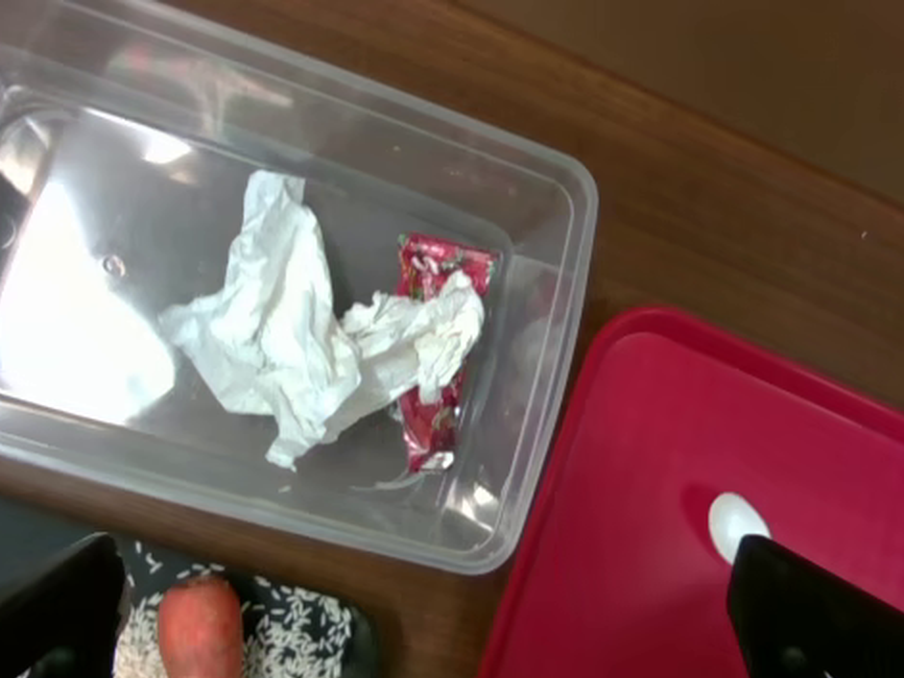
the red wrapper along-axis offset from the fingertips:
26 centimetres
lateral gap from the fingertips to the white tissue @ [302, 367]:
left 6 centimetres
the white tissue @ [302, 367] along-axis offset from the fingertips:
20 centimetres
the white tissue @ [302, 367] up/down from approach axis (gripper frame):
down 7 centimetres
